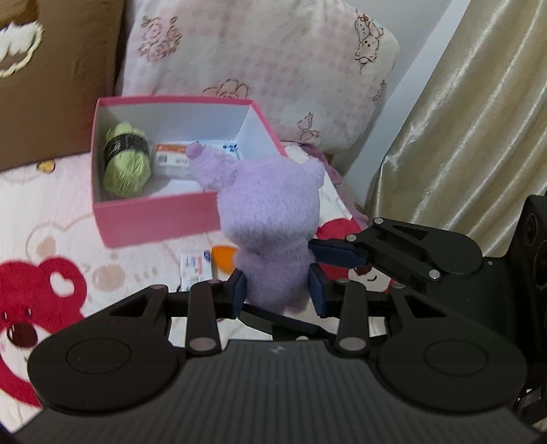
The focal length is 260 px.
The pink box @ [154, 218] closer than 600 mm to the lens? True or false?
true
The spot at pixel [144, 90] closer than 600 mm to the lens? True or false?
true
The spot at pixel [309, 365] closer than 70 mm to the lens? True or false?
true
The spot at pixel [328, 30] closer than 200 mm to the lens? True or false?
false
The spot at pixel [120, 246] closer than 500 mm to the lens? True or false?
true
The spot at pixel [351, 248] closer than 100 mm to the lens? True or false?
false
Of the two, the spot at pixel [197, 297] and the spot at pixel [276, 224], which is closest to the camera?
the spot at pixel [197, 297]
